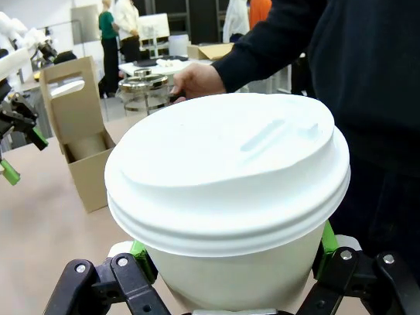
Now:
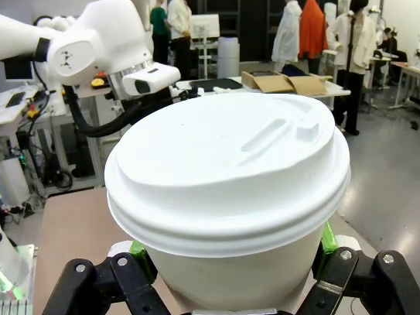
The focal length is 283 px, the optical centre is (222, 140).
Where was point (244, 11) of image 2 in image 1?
[193, 11]
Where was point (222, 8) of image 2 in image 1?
[170, 10]
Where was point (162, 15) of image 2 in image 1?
[110, 18]
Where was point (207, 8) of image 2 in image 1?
[156, 11]
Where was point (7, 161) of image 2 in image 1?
out of view
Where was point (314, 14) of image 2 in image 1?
[263, 1]
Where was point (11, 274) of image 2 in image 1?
out of view
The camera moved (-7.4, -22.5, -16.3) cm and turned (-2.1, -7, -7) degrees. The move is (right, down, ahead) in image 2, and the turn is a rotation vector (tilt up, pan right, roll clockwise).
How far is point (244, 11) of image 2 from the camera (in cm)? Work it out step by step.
In image 1: (193, 11)
Lens distortion: too large to triangulate
Depth ≈ 644.3 cm
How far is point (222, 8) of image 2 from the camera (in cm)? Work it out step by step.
In image 1: (170, 10)
Lens distortion: too large to triangulate
Depth ≈ 624.0 cm
